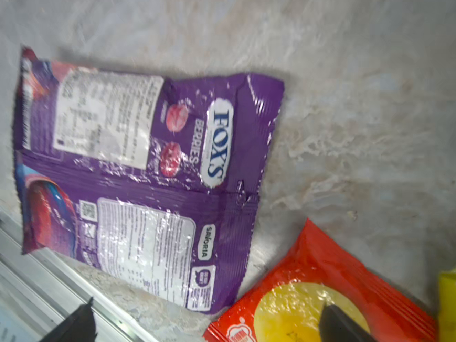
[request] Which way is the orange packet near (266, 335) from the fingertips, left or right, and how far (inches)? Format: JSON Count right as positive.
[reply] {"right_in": 1.4}
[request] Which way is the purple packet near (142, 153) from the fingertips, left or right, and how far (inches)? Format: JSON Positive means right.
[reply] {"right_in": -1.4}
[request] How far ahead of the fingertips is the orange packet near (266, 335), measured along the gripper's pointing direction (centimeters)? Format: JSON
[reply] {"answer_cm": 2.5}
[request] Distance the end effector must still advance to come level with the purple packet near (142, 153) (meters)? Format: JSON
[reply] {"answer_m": 0.060}
